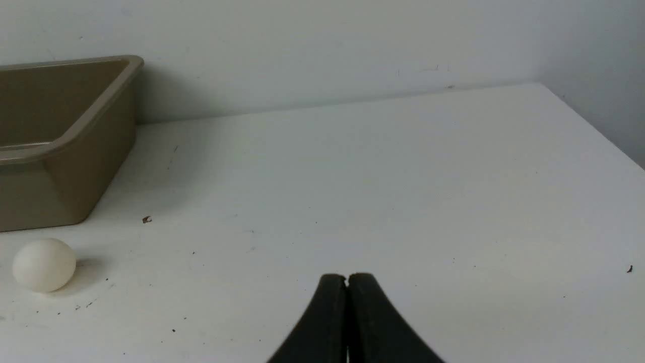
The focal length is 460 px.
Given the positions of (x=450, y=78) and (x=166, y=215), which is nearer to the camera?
(x=166, y=215)

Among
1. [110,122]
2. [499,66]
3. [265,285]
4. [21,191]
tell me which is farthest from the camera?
[499,66]

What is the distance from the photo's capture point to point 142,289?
0.345 metres

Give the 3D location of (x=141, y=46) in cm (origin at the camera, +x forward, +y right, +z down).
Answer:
(53.3, -22.1, -16.7)

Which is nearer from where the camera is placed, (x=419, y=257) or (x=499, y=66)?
(x=419, y=257)

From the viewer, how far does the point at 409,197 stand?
0.414 meters

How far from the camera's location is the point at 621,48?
57.8 centimetres

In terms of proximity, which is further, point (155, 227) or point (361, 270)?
point (155, 227)

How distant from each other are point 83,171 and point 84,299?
11.7 cm

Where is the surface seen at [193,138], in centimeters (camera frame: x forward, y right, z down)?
(54.1, -16.4, -6.0)

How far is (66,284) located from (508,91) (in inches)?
20.61

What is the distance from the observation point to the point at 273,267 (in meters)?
0.354

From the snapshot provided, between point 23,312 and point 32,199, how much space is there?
0.319 feet

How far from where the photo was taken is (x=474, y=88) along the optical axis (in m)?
0.595

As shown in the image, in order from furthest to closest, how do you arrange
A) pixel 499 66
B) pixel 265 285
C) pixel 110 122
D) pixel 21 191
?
pixel 499 66 > pixel 110 122 > pixel 21 191 > pixel 265 285

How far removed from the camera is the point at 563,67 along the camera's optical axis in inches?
23.20

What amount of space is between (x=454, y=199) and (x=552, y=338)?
151 millimetres

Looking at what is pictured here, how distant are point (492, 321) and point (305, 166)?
0.802ft

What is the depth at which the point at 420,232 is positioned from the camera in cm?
37.3

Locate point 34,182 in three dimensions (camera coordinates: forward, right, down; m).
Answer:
(0.366, -0.237, -0.006)

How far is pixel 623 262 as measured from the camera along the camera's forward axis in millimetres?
330

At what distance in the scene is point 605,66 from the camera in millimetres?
591

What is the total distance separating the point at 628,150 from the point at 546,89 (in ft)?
0.648
